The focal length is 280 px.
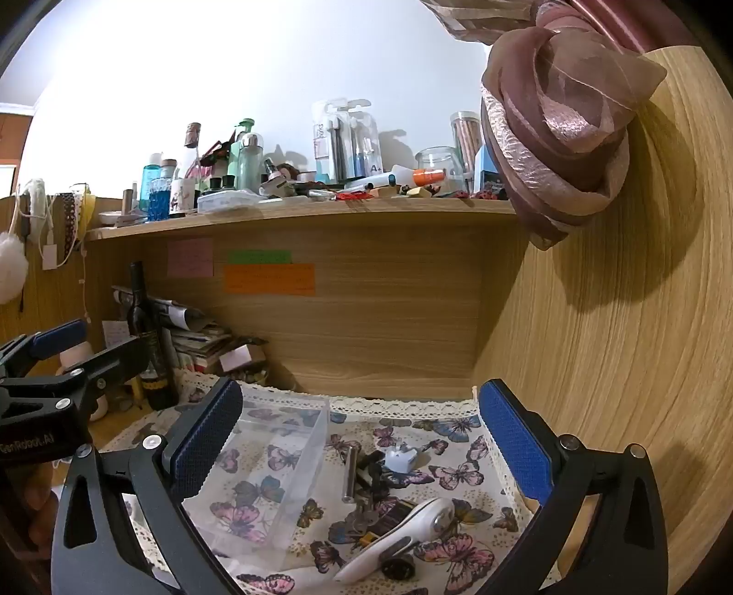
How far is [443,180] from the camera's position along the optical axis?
314mm

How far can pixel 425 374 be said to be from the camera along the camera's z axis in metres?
0.55

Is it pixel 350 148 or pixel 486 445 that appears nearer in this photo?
pixel 486 445

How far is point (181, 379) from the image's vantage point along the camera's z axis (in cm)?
47.6

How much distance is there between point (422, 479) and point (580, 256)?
325 mm

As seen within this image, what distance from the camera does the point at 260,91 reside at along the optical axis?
0.49m

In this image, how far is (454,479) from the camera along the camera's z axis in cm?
31.3

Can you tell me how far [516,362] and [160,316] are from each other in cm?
61.0

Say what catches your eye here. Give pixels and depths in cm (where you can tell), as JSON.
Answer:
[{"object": "wooden side panel", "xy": [620, 343]}, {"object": "white plug adapter", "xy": [402, 458], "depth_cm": 33.7}, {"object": "metal cylinder", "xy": [351, 472], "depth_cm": 32.8}, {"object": "tied curtain", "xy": [560, 137]}]

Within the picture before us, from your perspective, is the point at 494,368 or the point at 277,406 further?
the point at 277,406

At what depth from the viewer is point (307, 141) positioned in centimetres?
51.0

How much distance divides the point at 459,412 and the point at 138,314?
609 millimetres

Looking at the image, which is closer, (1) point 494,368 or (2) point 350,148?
(1) point 494,368

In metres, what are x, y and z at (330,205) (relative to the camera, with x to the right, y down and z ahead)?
(-0.039, -0.101, 0.299)

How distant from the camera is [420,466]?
1.134ft

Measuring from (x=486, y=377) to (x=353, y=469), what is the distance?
10.36 inches

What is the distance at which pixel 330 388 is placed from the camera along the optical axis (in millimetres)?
575

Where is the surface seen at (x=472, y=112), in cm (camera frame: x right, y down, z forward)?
(18.2, -31.6, 38.6)
